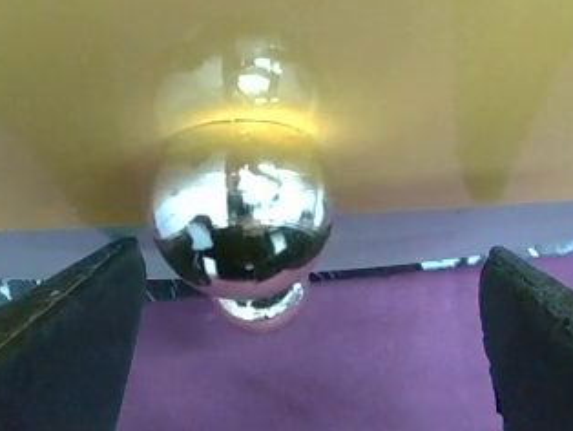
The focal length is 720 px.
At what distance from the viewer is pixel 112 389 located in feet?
0.441

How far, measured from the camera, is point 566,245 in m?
0.220

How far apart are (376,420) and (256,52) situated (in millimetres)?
143

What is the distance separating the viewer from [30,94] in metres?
0.101

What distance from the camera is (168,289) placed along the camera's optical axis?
21.8 centimetres

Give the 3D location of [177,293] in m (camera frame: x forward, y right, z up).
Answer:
(0.218, -0.032, -0.023)

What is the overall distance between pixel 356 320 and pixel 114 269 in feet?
0.323

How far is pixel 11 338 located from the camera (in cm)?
9.5

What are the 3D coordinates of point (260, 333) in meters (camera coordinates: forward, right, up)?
(0.214, -0.008, -0.034)

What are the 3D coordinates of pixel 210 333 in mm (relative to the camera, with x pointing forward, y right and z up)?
(214, -22, -34)

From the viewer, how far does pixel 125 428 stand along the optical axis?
20.9 cm

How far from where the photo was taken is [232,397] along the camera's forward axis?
210mm

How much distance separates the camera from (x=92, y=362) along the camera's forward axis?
0.402 ft

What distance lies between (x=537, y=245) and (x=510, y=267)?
0.092m

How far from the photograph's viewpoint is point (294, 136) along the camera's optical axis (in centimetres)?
11.2
